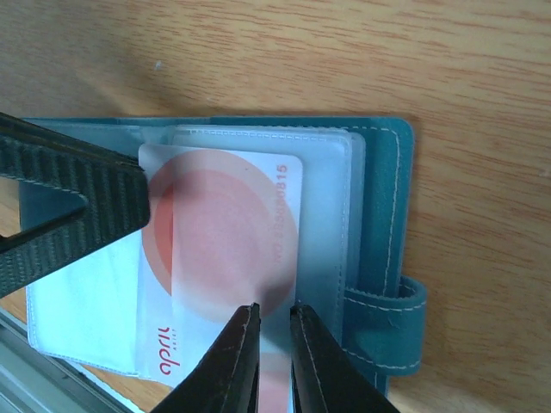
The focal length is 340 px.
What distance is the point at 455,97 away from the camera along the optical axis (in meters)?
0.081

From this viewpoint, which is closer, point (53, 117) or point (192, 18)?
point (192, 18)

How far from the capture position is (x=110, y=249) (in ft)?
0.384

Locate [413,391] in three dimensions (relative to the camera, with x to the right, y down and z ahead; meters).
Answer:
(0.040, 0.054, 0.096)

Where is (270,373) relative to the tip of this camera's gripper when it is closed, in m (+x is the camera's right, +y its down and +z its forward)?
(-0.001, 0.015, 0.002)

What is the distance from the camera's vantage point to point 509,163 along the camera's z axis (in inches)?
3.10

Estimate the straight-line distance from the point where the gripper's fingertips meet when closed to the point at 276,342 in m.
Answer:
0.006

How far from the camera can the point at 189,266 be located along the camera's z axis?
103 mm

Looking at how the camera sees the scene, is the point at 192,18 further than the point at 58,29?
No

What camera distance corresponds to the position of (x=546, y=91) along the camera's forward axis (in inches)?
2.91

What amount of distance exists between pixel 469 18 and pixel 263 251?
75 millimetres

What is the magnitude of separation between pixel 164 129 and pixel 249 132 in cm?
3.3

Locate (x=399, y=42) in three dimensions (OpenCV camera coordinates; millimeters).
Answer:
(32, -40, 84)

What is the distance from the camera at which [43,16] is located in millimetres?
134

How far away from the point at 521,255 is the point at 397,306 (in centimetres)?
3.2

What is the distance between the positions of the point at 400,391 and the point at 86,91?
0.151m

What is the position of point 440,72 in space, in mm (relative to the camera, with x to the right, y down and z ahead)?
(41, -32, 82)

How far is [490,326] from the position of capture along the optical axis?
0.280 feet

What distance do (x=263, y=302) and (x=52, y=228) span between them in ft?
0.189

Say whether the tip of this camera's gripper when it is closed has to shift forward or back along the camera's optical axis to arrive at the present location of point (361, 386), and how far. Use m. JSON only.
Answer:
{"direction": "back", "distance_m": 0.042}

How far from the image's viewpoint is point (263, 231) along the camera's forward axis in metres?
0.092

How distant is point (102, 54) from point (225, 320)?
0.346 ft

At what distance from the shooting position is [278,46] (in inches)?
3.82

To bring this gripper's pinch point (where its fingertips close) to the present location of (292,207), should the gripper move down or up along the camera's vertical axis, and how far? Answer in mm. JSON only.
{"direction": "up", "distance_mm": 33}

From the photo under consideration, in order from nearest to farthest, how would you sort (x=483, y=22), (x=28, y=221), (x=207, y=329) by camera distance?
1. (x=483, y=22)
2. (x=207, y=329)
3. (x=28, y=221)

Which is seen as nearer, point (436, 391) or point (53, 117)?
point (436, 391)

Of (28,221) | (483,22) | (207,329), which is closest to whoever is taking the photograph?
(483,22)
